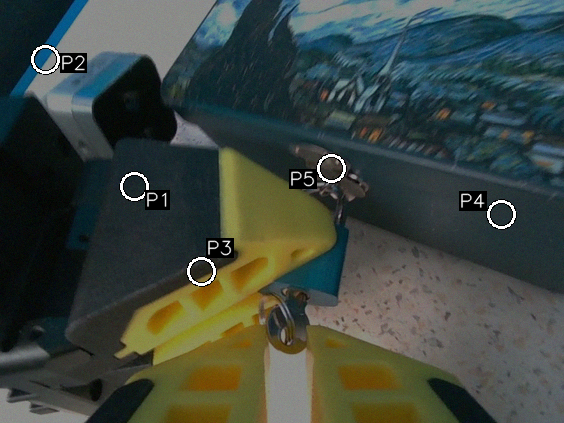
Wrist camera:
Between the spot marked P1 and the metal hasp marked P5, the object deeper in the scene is the metal hasp marked P5.
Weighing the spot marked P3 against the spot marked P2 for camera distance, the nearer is the spot marked P3.
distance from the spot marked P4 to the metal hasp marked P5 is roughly 5.0 centimeters
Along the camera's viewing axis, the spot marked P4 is 9.2 centimeters out.
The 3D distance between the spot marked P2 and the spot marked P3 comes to 55.7 centimeters.
